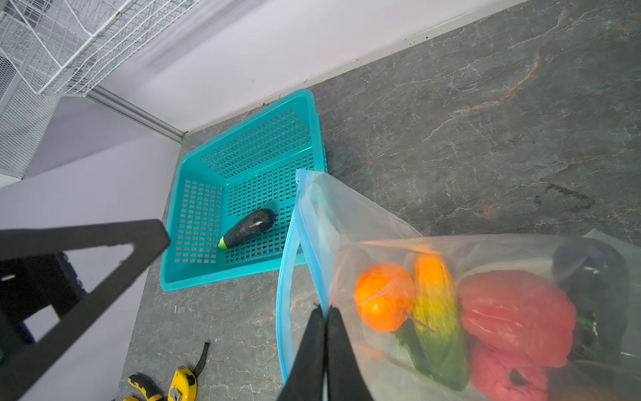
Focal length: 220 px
For point (564, 185) and point (91, 197), which is farther from the camera?
point (91, 197)
For point (519, 141) and point (135, 342), which is farther from the camera?
point (135, 342)
For point (121, 193) and point (274, 146), which is farther from the camera?
point (121, 193)
does point (477, 99) exceed 60 cm in distance from the camera
Write 1 for yes and 0 for no.
0
